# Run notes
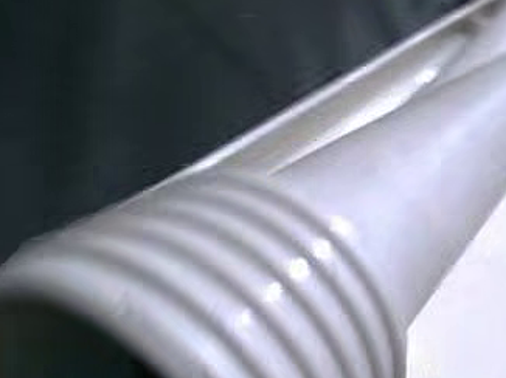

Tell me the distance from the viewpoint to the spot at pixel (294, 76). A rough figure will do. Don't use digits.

twenty-four centimetres

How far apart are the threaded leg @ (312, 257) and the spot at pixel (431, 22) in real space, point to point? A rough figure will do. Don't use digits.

twenty-nine centimetres

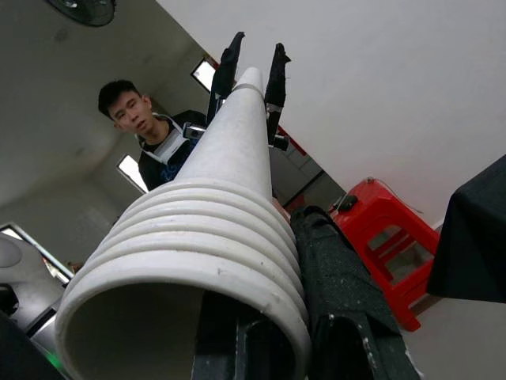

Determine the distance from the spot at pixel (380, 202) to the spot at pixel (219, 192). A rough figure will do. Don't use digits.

eighty-eight centimetres

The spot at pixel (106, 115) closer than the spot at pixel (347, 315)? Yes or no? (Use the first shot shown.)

no

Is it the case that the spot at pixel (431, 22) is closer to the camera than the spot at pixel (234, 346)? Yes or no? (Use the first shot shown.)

no

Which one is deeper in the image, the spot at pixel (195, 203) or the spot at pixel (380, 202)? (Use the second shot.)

the spot at pixel (380, 202)

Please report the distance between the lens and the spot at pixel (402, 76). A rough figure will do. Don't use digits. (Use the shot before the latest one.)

twenty-six centimetres

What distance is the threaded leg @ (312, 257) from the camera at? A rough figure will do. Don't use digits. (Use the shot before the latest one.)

eight centimetres

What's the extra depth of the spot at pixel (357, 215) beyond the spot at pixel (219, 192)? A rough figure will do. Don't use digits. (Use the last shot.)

eighty-two centimetres

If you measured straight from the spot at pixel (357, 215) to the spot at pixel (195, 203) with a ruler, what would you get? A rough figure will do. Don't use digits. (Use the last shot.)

eighty-eight centimetres

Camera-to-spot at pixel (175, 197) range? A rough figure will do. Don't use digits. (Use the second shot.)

seven centimetres

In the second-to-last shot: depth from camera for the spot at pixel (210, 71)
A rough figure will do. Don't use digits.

twenty-two centimetres

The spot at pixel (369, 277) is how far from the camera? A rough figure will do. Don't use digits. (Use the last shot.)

seven centimetres

